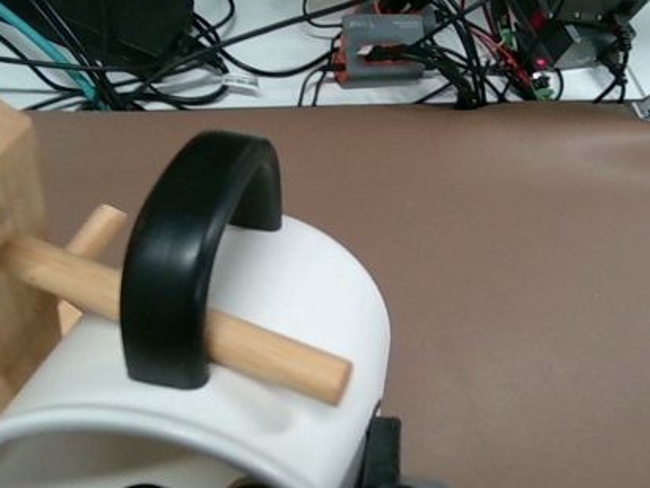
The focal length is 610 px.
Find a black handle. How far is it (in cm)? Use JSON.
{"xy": [221, 181], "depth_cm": 12.5}
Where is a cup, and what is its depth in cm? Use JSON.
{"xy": [7, 473], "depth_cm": 14.2}
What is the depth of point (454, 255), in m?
0.569
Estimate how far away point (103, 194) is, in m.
0.465
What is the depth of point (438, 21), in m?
0.660
